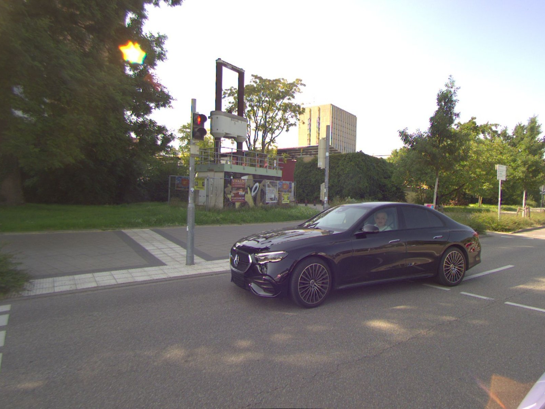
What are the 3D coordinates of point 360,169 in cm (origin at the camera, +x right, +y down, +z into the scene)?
(974, -369, 3694)

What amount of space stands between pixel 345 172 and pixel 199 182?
23.8m

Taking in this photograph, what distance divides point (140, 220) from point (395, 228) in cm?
1028

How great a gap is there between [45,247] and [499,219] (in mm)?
19090

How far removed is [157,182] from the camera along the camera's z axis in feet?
84.3

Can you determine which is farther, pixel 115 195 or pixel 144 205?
pixel 115 195

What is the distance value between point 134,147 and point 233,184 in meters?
5.00

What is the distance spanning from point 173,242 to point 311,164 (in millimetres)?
32497

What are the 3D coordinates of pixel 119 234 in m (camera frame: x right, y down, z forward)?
(-4.75, 0.90, 10.80)

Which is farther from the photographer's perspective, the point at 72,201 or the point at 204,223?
the point at 72,201

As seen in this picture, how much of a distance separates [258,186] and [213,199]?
115 inches

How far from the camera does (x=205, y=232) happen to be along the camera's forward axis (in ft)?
39.0

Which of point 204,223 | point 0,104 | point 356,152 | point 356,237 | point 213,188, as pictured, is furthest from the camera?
point 356,152

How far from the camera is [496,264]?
7.82 meters

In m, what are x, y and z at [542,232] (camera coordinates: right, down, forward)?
(13.07, 1.32, 15.78)

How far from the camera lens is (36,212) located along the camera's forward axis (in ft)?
47.6

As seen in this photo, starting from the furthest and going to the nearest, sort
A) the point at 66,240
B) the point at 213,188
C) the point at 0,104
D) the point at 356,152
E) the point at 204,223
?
the point at 356,152 > the point at 213,188 > the point at 204,223 > the point at 0,104 > the point at 66,240

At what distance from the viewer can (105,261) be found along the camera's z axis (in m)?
7.41

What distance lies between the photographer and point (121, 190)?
22918 mm

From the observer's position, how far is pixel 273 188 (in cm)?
1963

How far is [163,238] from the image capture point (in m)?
10.5

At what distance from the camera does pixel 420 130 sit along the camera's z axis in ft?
46.4

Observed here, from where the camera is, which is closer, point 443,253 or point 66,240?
point 443,253
